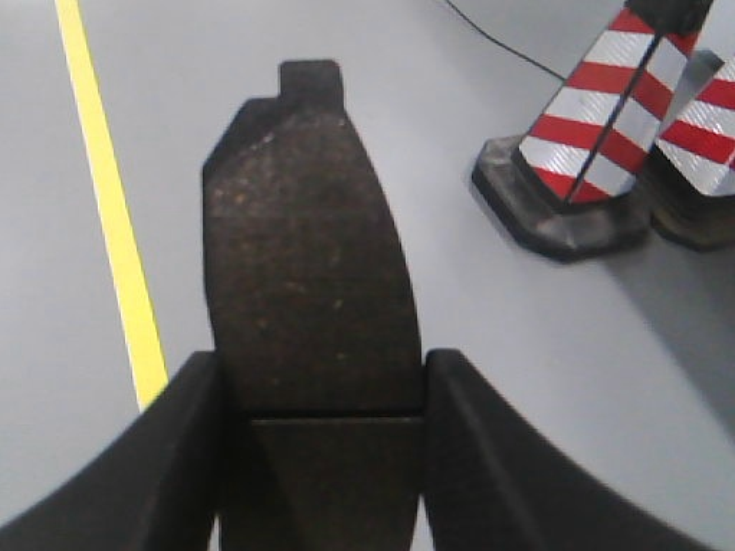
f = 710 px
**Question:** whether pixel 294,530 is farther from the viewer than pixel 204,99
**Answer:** No.

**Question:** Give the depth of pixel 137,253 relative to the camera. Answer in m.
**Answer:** 1.37

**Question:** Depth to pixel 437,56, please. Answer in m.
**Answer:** 2.07

